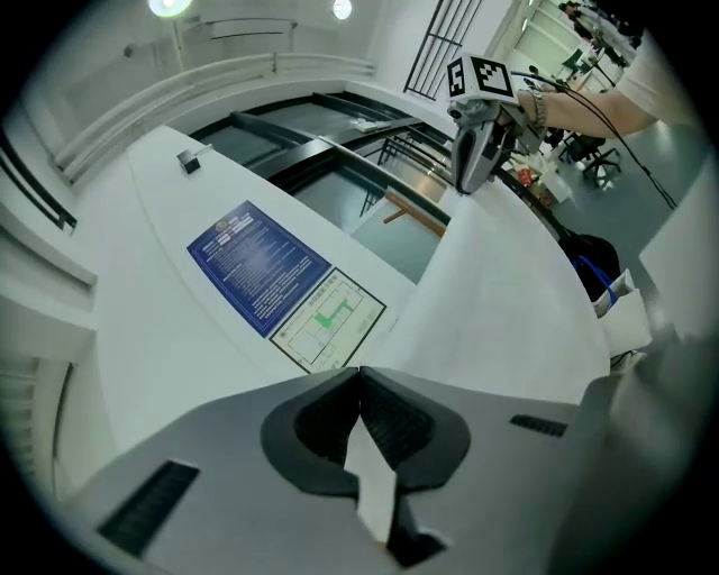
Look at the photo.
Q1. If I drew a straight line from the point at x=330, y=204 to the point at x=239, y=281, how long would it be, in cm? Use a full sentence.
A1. The point at x=330, y=204 and the point at x=239, y=281 sit about 102.5 cm from each other.

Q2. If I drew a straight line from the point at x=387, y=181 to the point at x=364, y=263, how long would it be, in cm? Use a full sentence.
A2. The point at x=387, y=181 and the point at x=364, y=263 sit about 111.5 cm from each other.

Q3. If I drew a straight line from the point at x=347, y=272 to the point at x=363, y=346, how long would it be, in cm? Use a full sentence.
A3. The point at x=347, y=272 and the point at x=363, y=346 sit about 23.8 cm from each other.

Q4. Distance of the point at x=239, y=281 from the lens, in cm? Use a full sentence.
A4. In this image, the depth of the point at x=239, y=281 is roughly 46.3 cm.

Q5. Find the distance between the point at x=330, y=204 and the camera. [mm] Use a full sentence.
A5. The camera sees the point at x=330, y=204 at a depth of 1266 mm.

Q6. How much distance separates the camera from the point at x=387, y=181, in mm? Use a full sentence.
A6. From the viewpoint of this photo, the point at x=387, y=181 is 1315 mm away.

